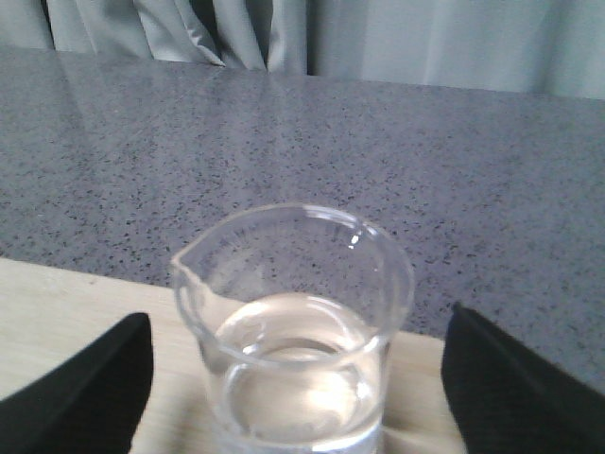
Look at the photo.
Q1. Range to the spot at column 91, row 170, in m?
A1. 0.291 meters

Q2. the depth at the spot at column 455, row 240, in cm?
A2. 23.4 centimeters

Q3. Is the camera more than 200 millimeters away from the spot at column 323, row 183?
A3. yep

